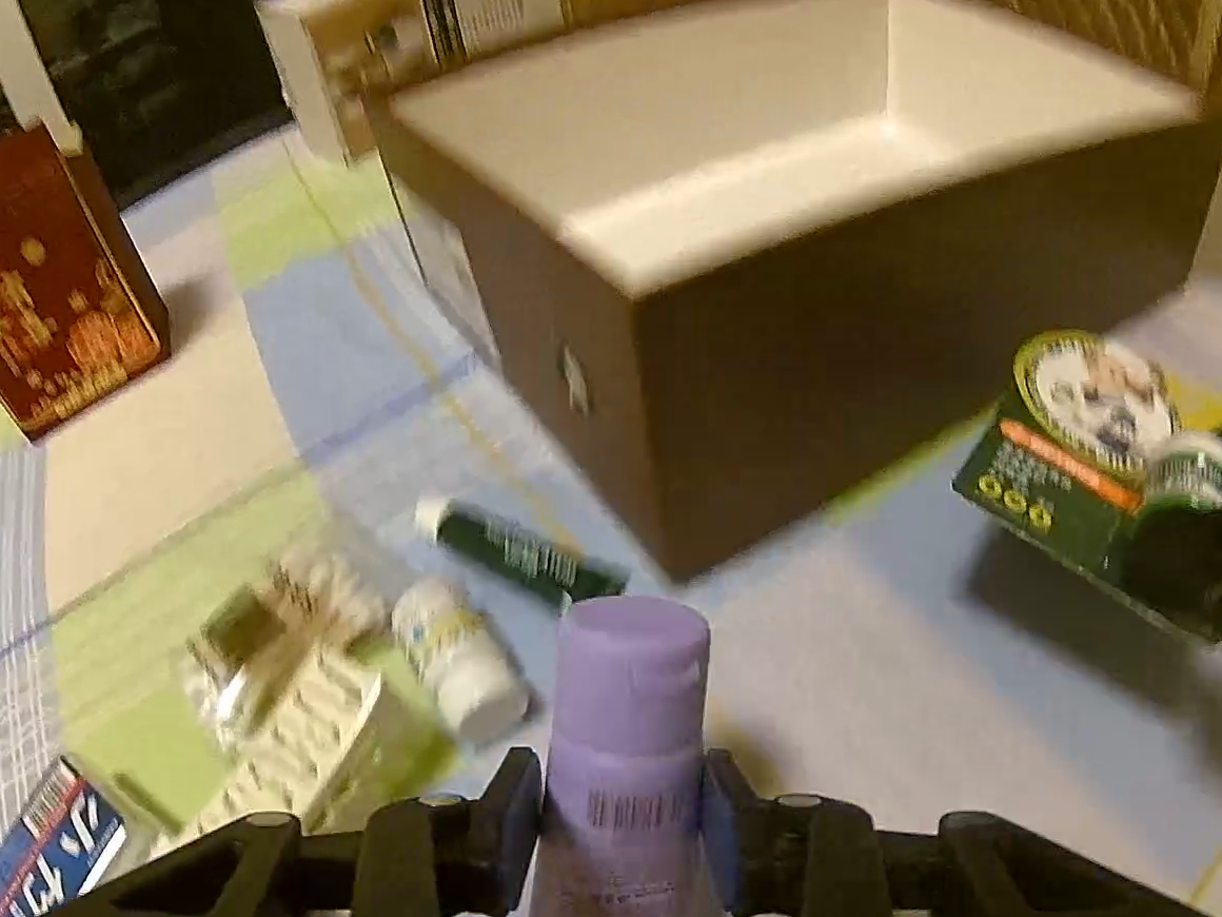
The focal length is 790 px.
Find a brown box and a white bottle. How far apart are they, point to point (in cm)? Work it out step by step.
Brown box: pixel (852, 400), depth ≈ 23.3 cm
White bottle: pixel (462, 658), depth ≈ 22.7 cm
Gap across the image ≈ 14.2 cm
Depth gap = 23.3 - 22.7 = 0.6 cm
Straight-line distance = sqrt(gap across the image^2 + depth gap^2) = sqrt(14.2^2 + 0.6^2) = 14.2 cm
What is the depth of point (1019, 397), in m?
0.22
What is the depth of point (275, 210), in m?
0.48
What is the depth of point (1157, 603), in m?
0.17
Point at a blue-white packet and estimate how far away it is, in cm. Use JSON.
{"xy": [52, 853], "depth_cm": 19.3}
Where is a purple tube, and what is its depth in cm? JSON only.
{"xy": [626, 747], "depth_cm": 12.9}
